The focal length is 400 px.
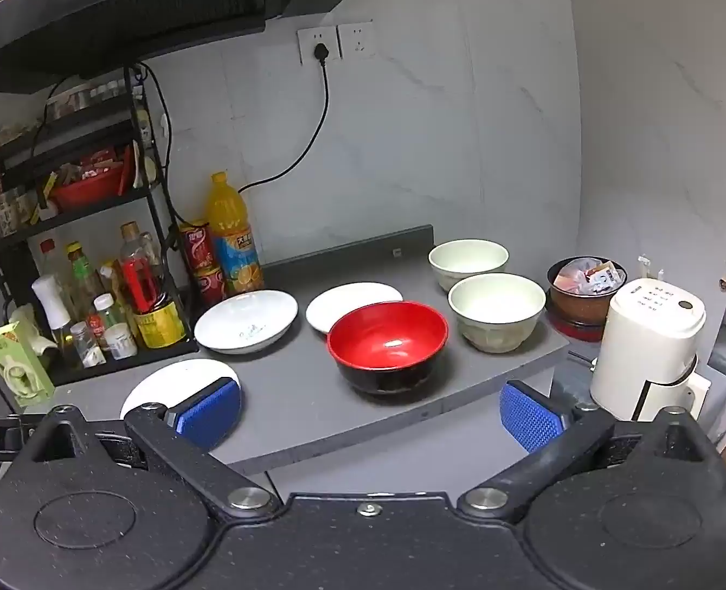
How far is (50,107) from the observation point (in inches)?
20.11

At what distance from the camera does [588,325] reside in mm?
893

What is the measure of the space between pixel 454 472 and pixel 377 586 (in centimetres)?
64.0

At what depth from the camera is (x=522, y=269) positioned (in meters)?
1.129

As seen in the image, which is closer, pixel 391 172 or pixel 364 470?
pixel 364 470

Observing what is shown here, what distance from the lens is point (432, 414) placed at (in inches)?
20.67

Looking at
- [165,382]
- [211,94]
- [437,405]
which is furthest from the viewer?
[211,94]

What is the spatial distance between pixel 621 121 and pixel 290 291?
0.955m

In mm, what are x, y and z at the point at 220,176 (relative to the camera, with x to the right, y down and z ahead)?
(-273, -225, 716)

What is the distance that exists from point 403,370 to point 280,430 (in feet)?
0.595

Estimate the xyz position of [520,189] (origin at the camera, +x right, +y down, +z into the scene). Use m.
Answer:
(0.428, -0.286, 1.011)

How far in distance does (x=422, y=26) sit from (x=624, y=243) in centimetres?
79.3

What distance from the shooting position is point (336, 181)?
2.806 feet

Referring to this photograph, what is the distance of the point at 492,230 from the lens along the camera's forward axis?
3.400 ft

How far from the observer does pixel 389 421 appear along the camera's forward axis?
0.504 metres

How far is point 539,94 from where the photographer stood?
0.905m

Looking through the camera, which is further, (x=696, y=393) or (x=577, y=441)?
(x=696, y=393)

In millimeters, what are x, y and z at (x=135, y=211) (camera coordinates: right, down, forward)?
(-475, -171, 733)

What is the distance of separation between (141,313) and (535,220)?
40.02 inches

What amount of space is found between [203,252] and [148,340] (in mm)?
212

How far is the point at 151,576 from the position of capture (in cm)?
3.6

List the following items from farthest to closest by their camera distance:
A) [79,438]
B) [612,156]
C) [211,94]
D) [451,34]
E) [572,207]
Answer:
[572,207] > [612,156] > [451,34] > [211,94] > [79,438]

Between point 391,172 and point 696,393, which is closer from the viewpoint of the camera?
point 696,393
